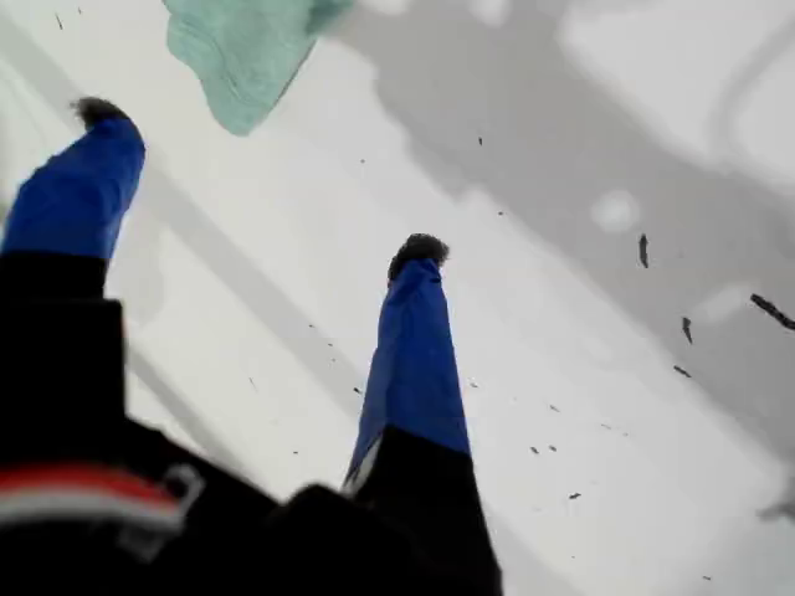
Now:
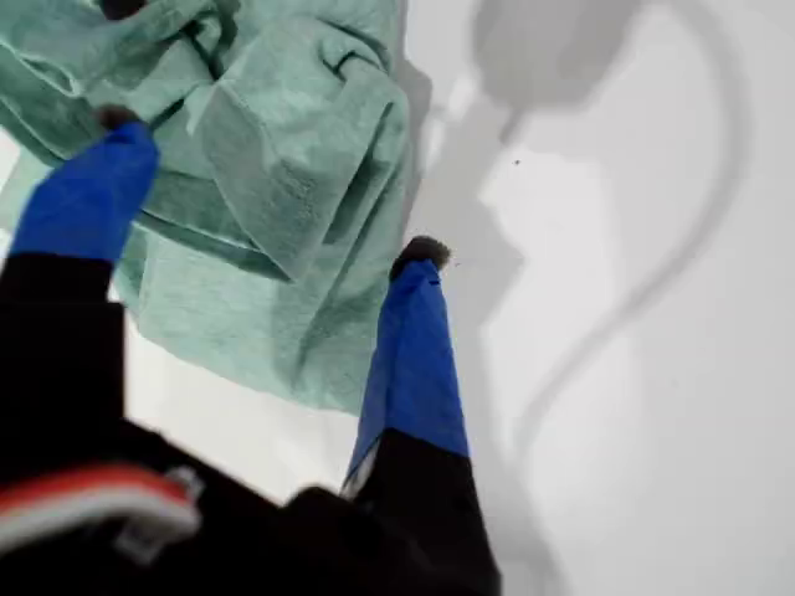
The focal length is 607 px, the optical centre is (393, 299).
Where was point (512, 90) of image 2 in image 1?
out of view
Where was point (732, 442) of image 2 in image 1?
out of view
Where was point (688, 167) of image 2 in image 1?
out of view
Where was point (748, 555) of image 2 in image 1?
out of view
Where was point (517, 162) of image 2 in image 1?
out of view
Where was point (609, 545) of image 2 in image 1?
out of view
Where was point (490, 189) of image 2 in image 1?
out of view
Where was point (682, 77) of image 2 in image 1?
out of view
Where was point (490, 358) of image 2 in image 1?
out of view
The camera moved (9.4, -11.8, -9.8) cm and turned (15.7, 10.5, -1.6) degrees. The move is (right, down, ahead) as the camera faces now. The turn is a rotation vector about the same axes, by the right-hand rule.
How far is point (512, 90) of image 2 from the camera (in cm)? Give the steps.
Match in image 1: out of view, so can't triangulate
Depth ≈ 20.7 cm
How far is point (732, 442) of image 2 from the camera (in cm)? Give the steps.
Match in image 1: out of view, so can't triangulate
Depth ≈ 21.4 cm
